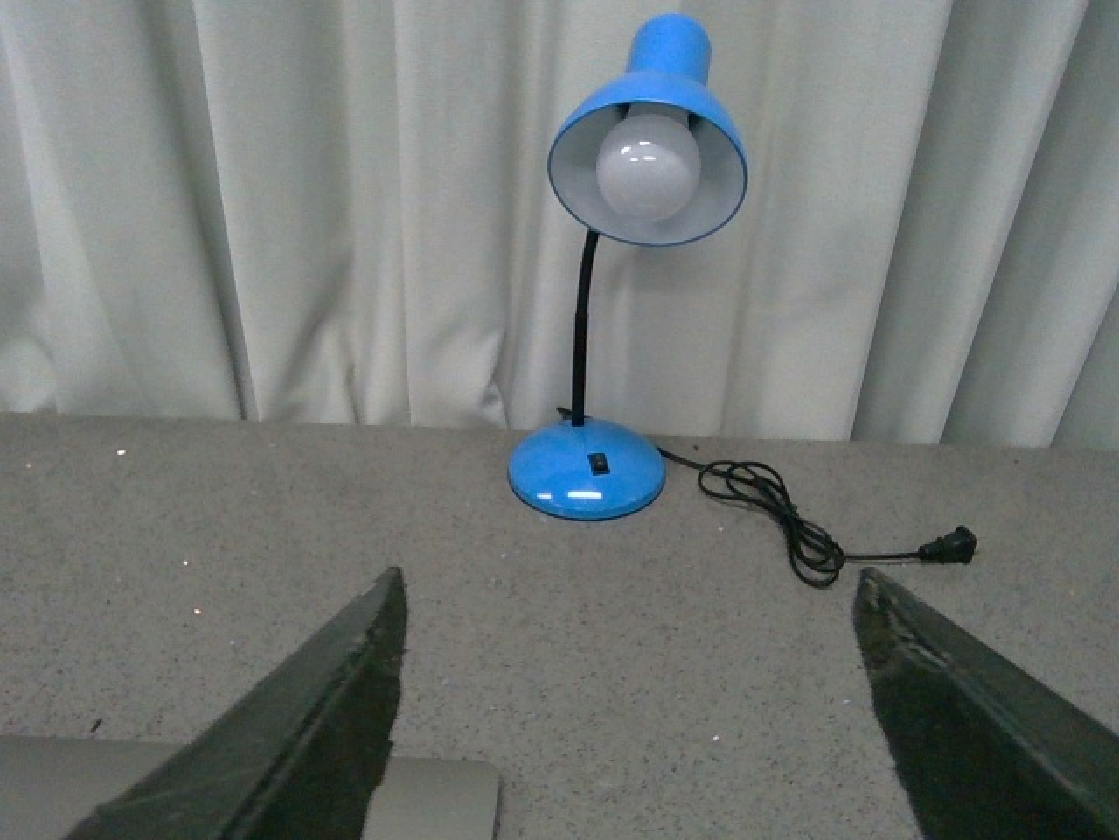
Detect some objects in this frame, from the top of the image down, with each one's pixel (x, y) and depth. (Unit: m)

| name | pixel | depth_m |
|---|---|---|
| blue desk lamp | [653, 158] | 0.384 |
| white curtain | [303, 210] | 0.605 |

